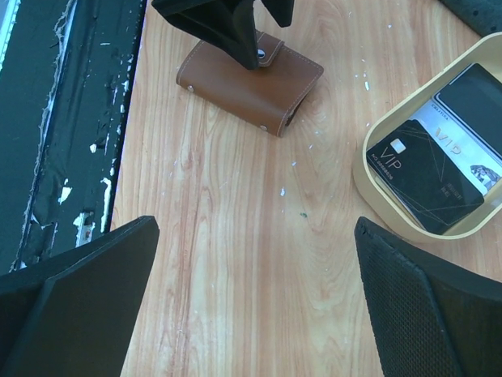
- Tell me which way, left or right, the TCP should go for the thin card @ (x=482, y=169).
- Easy: right.
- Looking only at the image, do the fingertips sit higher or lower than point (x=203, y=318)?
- The fingertips are higher in the image.
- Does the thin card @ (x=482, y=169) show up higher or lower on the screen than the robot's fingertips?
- The thin card @ (x=482, y=169) is higher in the camera image.
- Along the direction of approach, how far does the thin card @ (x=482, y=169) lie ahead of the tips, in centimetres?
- About 10.9cm.
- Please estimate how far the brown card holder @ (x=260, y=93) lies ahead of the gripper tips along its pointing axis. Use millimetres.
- Estimated 156mm.
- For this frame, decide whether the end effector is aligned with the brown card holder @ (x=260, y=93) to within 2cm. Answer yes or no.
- No
